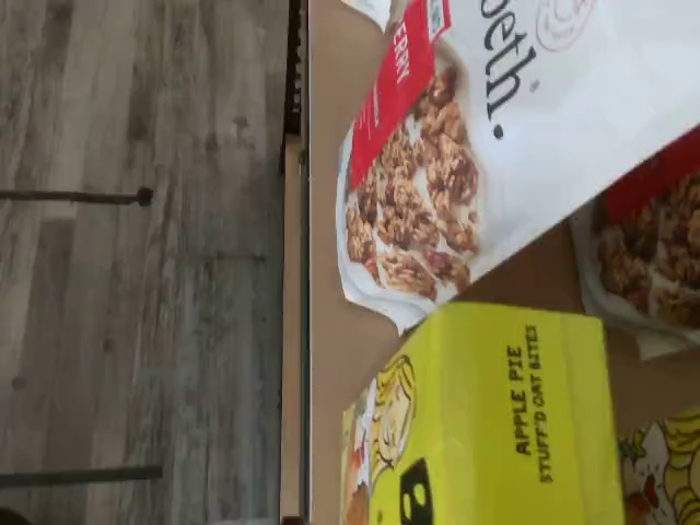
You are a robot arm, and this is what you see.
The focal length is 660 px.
How far apart, point to point, are point x=15, y=176 and point x=190, y=106, in inches? 13.0 in
What's the camera depth reading for point x=225, y=16, in inches? 53.6 in
Give an estimate of the distance between point x=575, y=78 and point x=325, y=100. Answer in inches. 9.0 in
